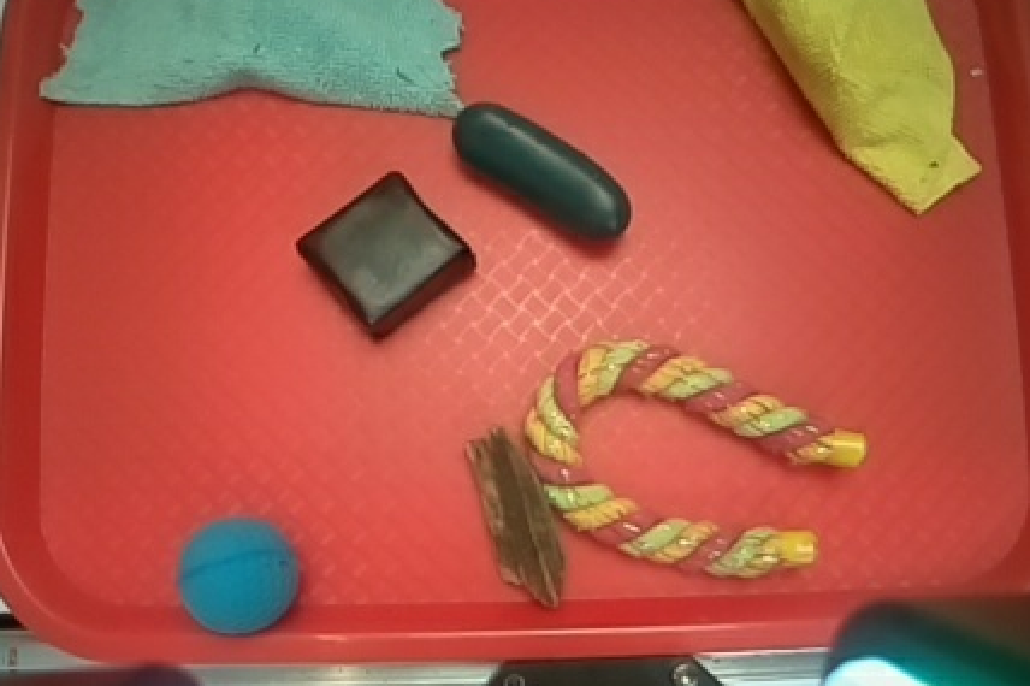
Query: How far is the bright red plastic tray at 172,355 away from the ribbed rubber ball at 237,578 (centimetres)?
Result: It's about 9.4 centimetres.
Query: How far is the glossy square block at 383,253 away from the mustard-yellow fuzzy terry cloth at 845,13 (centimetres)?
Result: It's about 18.9 centimetres.
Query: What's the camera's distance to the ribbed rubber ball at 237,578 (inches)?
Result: Maybe 10.3 inches.
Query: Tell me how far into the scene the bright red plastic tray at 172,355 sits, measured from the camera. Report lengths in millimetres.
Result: I'd say 296 millimetres.
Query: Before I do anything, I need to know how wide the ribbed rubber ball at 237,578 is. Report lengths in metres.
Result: Best guess: 0.039 metres.
